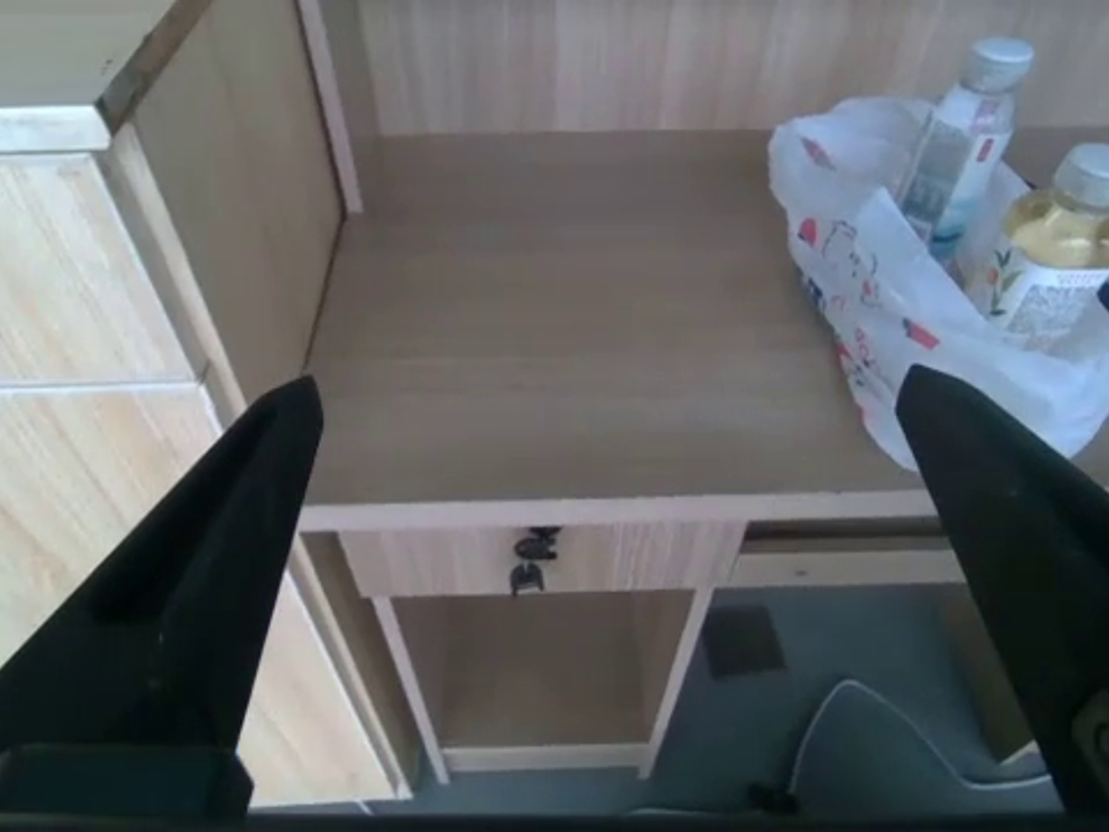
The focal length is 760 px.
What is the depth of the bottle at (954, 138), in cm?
50.7
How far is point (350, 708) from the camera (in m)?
0.747
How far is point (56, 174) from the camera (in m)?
0.313
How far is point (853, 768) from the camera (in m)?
1.050
